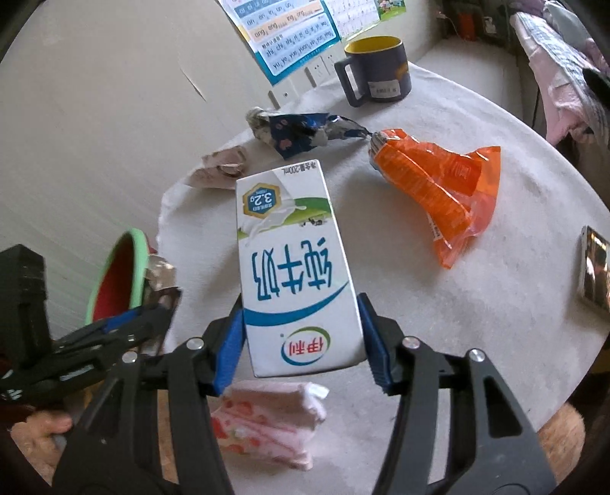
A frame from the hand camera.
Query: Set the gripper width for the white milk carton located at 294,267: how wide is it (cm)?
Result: 4.9 centimeters
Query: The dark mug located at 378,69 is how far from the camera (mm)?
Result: 228 millimeters
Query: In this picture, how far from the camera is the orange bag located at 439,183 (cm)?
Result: 15.4 centimeters
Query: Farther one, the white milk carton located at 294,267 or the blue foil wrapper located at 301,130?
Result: The blue foil wrapper
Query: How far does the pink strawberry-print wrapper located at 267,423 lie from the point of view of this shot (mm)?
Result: 125 millimeters
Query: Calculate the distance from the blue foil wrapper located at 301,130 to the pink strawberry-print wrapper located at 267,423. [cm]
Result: 28.4 centimeters
